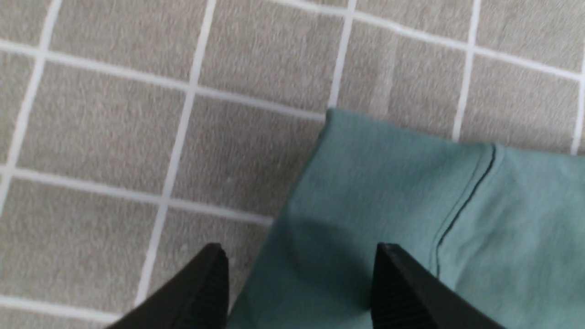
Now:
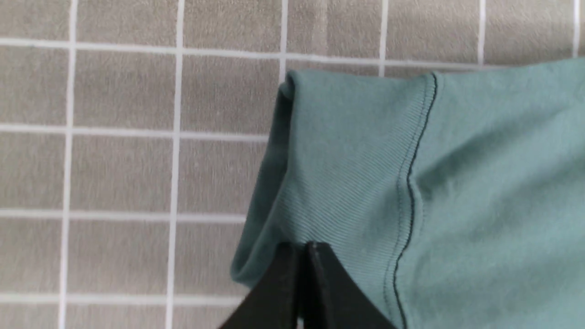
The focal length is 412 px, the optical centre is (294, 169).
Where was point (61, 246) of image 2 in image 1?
out of view
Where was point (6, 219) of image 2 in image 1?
out of view
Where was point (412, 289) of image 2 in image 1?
out of view
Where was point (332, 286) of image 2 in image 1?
on the gripper
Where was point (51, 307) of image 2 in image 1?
out of view
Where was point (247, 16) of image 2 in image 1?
[291, 60]
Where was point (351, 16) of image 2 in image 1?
[422, 84]
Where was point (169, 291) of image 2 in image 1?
out of view
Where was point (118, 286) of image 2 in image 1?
out of view
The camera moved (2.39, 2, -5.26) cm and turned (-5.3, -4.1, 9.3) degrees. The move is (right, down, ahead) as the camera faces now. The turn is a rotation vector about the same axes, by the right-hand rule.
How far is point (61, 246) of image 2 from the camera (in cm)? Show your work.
Same point in image 1: out of view, so can't triangulate
Depth ~ 18.7 cm
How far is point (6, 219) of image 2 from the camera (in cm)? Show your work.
Same point in image 1: out of view, so can't triangulate
Depth ~ 18.6 cm
